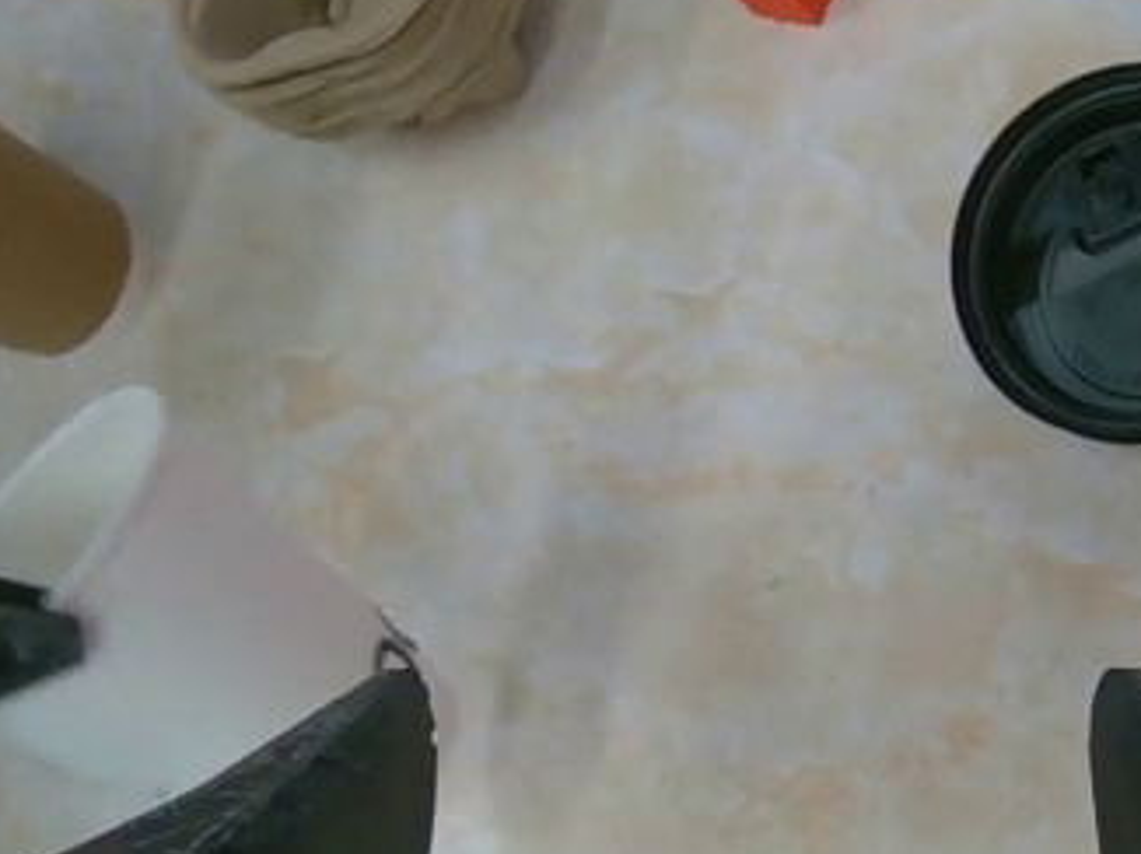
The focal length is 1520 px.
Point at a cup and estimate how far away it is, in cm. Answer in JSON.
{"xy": [239, 635], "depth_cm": 34.4}
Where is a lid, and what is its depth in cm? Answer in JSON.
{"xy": [1135, 225], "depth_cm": 38.5}
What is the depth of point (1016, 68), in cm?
44.2
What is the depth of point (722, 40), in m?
0.485
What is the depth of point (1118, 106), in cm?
38.9
